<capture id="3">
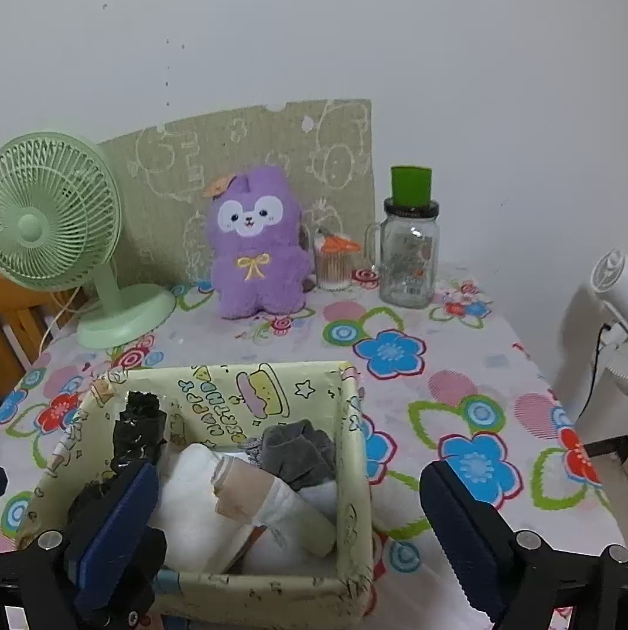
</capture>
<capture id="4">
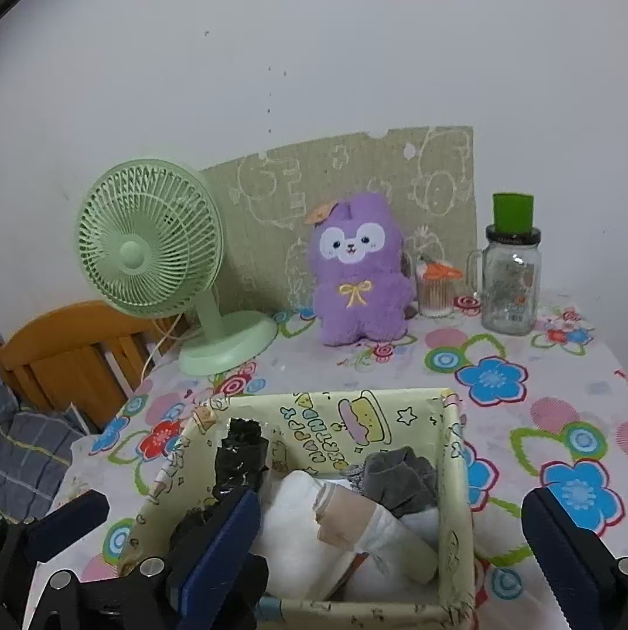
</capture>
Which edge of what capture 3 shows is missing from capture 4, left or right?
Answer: right
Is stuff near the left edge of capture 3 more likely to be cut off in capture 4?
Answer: no
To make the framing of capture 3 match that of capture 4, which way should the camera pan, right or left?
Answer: left
